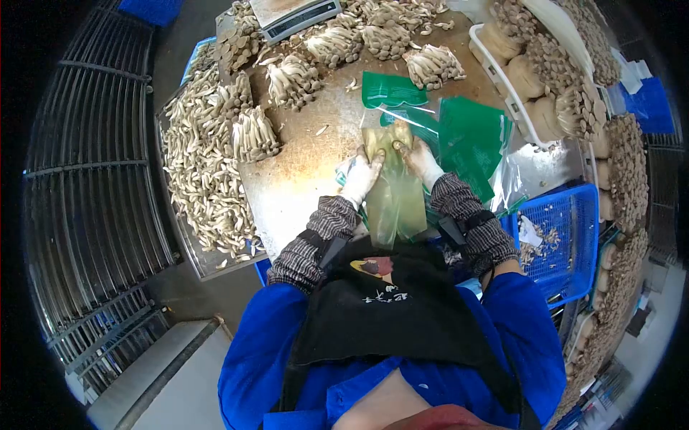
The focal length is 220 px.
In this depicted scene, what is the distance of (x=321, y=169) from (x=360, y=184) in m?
0.179

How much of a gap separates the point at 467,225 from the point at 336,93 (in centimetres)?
49.7

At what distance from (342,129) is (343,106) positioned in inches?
2.75

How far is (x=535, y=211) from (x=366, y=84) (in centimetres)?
91.4

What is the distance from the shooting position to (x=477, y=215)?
383 mm

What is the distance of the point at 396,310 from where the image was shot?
254mm

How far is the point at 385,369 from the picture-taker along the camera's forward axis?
0.182 m

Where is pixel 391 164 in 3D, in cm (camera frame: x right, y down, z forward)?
(8.4, -12.3, 51.8)

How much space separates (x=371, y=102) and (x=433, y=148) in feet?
0.722

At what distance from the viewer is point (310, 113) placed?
579 mm

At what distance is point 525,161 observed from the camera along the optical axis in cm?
55.0

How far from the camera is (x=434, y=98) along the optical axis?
548mm

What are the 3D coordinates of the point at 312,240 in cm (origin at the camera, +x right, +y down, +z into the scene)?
(-8.5, 5.0, 41.8)

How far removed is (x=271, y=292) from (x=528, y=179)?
0.779m

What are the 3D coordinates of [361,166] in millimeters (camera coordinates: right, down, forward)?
(9, -107, 480)

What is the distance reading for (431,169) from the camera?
45.1 cm

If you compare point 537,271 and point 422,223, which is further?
point 537,271

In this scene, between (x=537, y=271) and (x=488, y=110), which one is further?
(x=537, y=271)

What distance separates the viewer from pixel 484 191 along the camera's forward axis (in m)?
0.583

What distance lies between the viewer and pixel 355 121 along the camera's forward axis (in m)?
0.578
